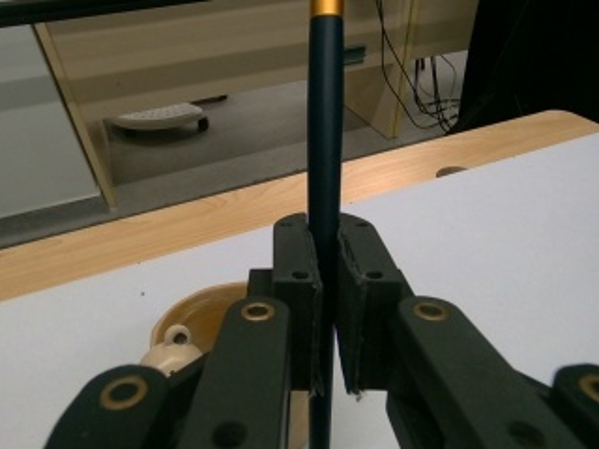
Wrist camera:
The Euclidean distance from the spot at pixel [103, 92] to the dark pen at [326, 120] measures 132 cm.
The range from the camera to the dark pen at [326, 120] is 9 cm.
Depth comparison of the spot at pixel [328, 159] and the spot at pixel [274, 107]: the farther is the spot at pixel [274, 107].
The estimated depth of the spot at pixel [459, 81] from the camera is 192 cm.
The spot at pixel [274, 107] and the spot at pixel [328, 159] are 199 cm apart.
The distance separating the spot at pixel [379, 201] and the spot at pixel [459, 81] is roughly 178 cm.
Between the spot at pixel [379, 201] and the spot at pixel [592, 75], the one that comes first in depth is the spot at pixel [379, 201].
